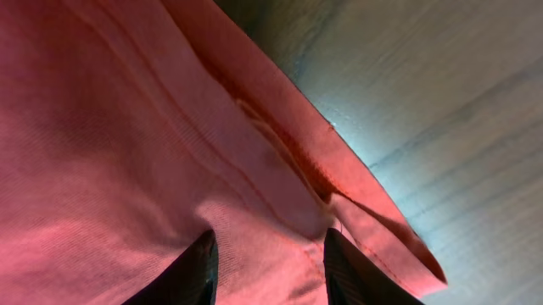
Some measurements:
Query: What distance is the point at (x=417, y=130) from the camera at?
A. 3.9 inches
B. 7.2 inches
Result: A
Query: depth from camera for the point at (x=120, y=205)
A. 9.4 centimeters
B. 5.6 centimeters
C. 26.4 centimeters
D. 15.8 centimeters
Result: A
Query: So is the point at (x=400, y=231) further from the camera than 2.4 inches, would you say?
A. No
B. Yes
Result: B
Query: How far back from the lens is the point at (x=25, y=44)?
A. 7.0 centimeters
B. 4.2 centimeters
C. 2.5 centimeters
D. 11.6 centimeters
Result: A
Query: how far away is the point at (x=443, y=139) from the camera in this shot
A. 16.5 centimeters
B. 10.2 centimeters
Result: B
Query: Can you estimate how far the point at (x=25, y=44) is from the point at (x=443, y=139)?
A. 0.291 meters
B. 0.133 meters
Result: B
